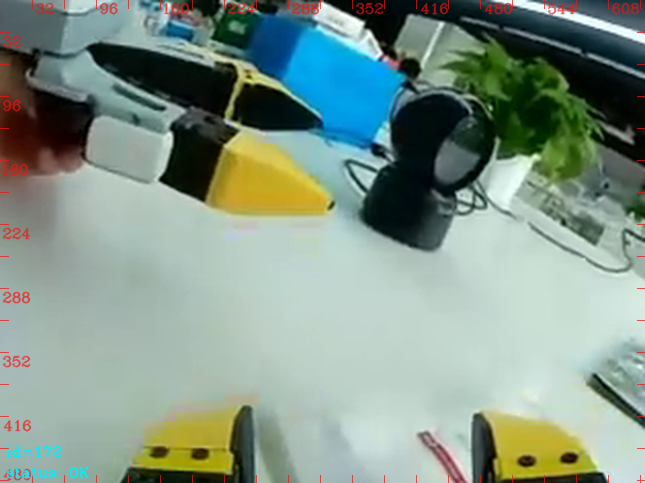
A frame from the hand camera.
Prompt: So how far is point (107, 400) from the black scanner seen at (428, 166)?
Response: 11.6 in

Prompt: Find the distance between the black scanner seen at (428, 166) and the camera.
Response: 13.5 in

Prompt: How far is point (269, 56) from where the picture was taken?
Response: 24.6 in

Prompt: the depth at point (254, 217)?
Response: 11.8 in

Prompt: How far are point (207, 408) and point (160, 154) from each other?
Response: 3.5 in

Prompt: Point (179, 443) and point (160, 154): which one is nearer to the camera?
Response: point (179, 443)

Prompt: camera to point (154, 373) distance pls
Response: 5.6 in

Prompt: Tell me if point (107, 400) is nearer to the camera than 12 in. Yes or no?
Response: yes

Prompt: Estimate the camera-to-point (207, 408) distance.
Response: 5.4 in

